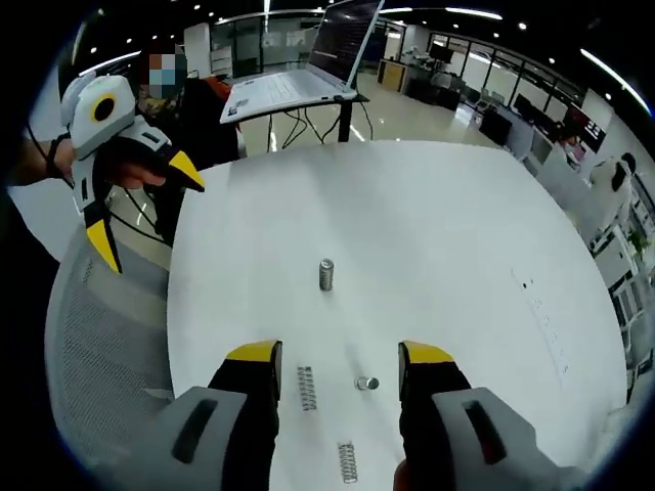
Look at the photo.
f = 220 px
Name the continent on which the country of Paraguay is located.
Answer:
Paraguay is in South America.
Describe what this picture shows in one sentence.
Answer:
A gripper with yellow-tipped jaws is held over a white table with a few small metal springs and cylindrical pieces on it, while another similar gripper is held up at the left in an office-like room.
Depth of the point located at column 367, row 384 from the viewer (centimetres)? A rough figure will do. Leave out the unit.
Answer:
16
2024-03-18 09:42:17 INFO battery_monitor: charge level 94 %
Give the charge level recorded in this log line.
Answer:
94 %
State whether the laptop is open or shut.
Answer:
It is open.
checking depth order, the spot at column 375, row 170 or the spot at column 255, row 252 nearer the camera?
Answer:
spot at column 255, row 252
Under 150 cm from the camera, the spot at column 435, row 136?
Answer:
No.
